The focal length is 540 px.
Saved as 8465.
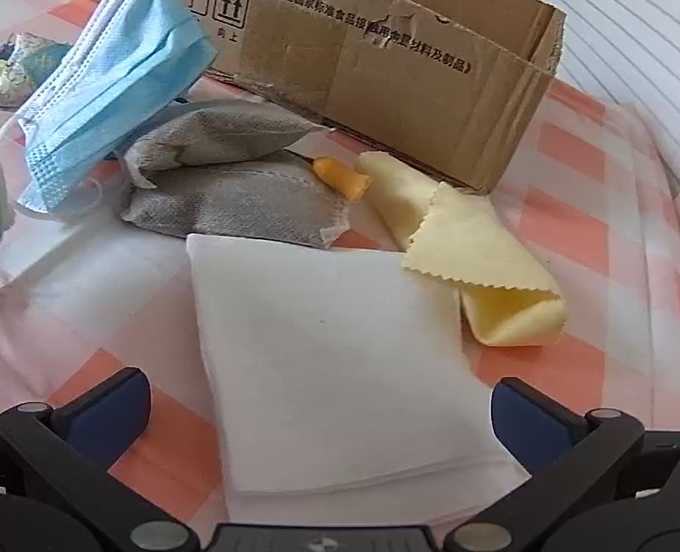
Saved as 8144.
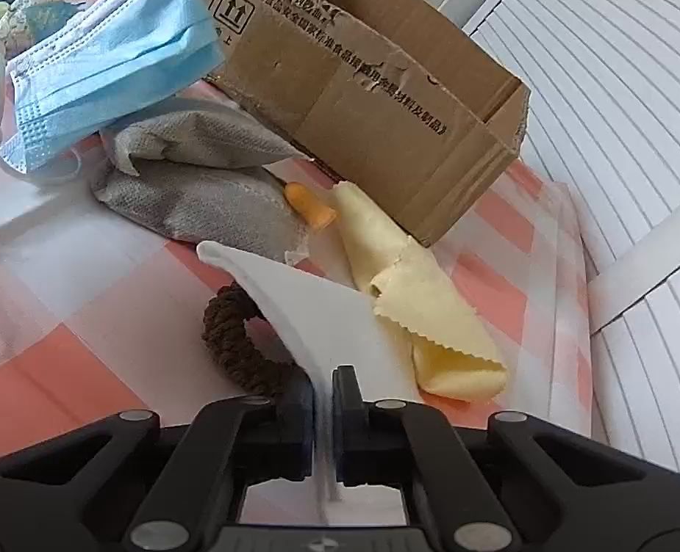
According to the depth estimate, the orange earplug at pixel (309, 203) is 22.5 cm from the camera.
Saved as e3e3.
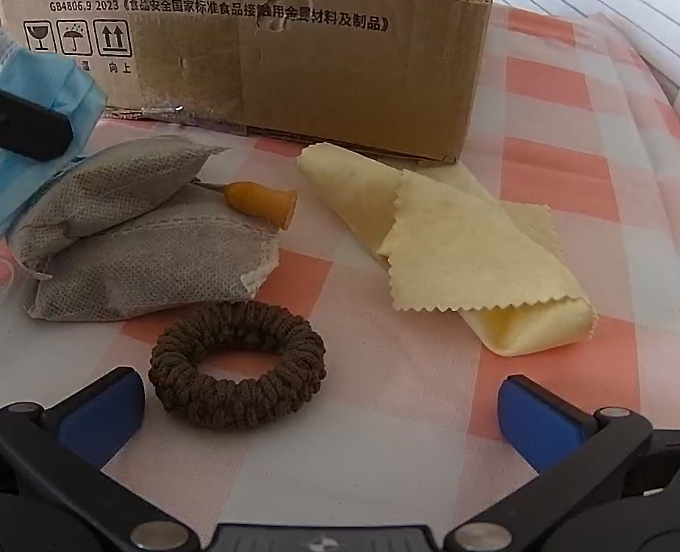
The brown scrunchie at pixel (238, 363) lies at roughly 15.9 cm from the camera.
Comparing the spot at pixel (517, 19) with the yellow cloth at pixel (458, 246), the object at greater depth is the spot at pixel (517, 19).
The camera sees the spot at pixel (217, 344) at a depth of 15.7 cm.
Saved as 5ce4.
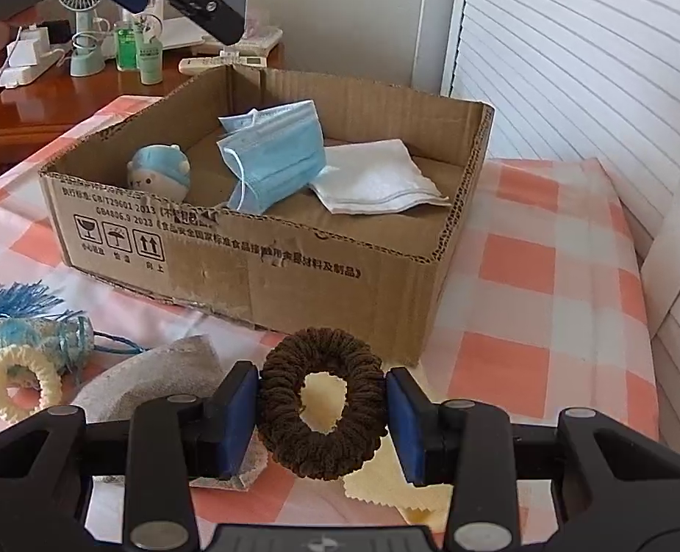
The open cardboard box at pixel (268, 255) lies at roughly 27.8 cm from the camera.
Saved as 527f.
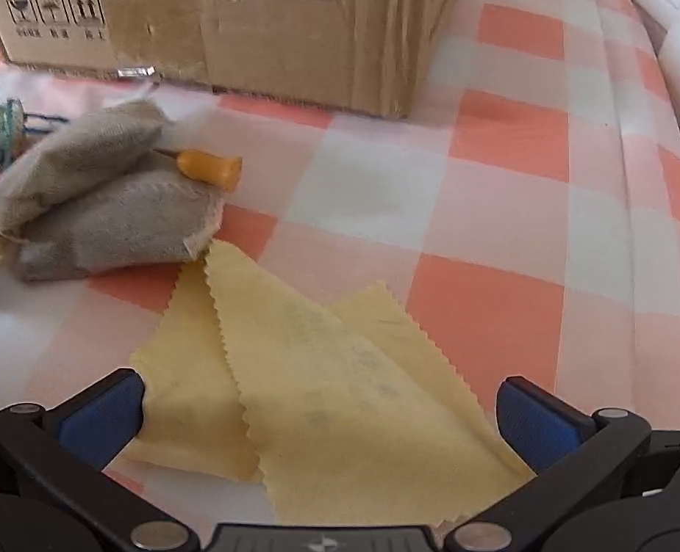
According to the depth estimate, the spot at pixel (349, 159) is 23.0 cm from the camera.
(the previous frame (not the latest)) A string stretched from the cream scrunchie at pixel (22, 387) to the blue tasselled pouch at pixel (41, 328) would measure 3.5 cm.
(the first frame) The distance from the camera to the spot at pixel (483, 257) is 19.4 cm.
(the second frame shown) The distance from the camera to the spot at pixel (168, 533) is 5.6 cm.
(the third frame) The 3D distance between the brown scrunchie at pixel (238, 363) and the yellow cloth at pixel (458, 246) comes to 7.3 cm.
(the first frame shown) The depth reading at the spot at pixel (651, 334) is 24.1 cm.
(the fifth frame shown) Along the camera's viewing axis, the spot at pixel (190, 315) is 17.7 cm out.
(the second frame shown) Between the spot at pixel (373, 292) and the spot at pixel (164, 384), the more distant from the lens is the spot at pixel (373, 292).
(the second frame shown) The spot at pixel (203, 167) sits 21.2 cm from the camera.
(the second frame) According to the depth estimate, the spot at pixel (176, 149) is 19.7 cm from the camera.
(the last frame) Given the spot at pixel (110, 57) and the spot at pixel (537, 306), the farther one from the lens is the spot at pixel (110, 57).
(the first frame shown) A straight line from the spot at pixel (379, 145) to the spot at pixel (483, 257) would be 11.0 cm long.
